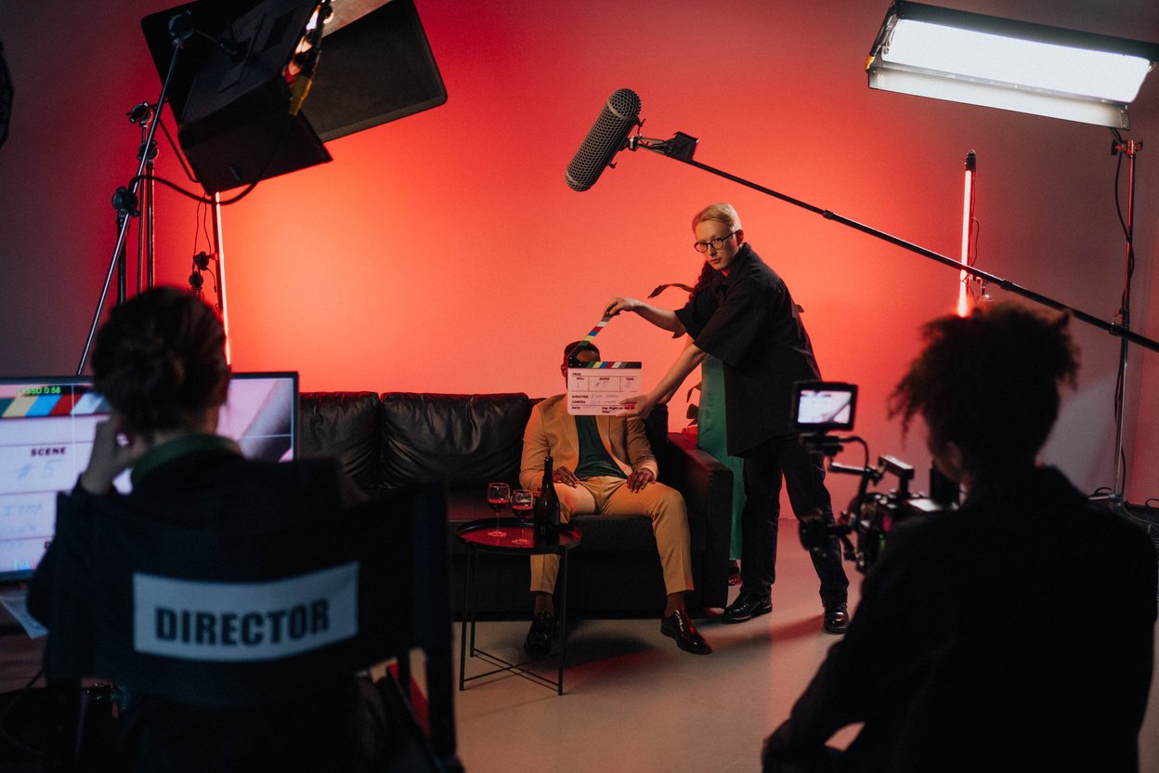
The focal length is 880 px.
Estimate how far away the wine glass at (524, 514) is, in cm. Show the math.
Endpoints: (523, 489), (523, 546)
Real span ≈ 18.4 cm
Apparent span = 546 − 489 = 57 px
Distance from the camera = focal length × real span / apparent span = 880 × 18.4 / 57 = 284.1 cm
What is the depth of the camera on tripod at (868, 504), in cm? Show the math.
Endpoints: (858, 387), (859, 573)
Real span ≈ 29.5 cm
Apparent span = √((859 − 858)² + (573 − 387)²) = 186 px
Distance from the camera = focal length × real span / apparent span = 880 × 29.5 / 186 = 139.6 cm
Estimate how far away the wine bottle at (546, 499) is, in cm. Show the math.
Endpoints: (548, 456), (548, 544)
Real span ≈ 29.5 cm
Apparent span = 544 − 456 = 88 px
Distance from the camera = focal length × real span / apparent span = 880 × 29.5 / 88 = 295.0 cm
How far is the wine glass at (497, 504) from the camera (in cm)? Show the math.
Endpoints: (500, 482), (494, 536)
Real span ≈ 17.5 cm
Apparent span = √((500 − 494)² + (536 − 482)²) = 54 px
Distance from the camera = focal length × real span / apparent span = 880 × 17.5 / 54 = 285.2 cm
